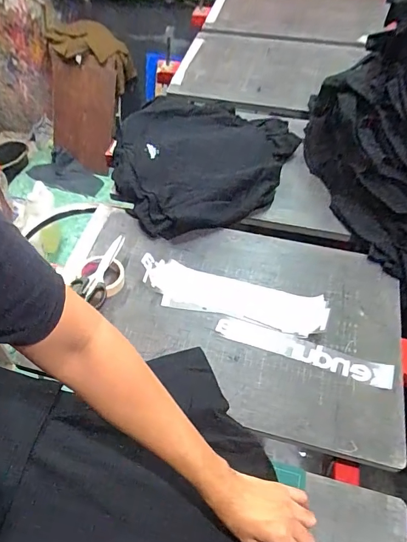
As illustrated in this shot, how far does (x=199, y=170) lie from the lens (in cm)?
102.2

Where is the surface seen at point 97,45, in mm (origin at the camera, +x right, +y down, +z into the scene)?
(-655, -1230, 2520)

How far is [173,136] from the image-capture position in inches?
44.94

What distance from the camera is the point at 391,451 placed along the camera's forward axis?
1.869 ft

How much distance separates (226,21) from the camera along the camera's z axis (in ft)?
5.958

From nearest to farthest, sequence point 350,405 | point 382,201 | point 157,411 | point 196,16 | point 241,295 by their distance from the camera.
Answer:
1. point 157,411
2. point 350,405
3. point 241,295
4. point 382,201
5. point 196,16

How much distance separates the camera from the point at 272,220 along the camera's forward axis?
95.5 cm

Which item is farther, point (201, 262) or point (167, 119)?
point (167, 119)

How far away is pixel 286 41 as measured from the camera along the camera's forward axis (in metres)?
1.652

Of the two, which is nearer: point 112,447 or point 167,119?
point 112,447

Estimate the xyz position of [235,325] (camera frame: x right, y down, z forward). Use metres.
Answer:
(0.053, 0.110, 0.712)

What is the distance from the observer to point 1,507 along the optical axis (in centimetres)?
42.4

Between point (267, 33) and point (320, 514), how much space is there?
165.1 centimetres

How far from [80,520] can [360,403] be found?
47.7 centimetres

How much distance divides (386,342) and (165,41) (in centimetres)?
236.2

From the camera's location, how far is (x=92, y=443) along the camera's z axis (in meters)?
0.505

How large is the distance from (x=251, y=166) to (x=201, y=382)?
612mm

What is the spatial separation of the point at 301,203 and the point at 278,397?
0.528 metres

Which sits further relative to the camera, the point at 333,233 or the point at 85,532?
the point at 333,233

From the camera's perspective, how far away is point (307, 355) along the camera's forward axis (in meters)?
0.685

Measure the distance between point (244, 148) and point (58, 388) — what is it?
79.9 cm

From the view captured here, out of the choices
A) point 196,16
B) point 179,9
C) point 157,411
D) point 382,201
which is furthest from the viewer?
point 179,9

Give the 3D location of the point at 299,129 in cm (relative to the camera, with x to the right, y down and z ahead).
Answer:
(22.9, -33.5, 118.4)
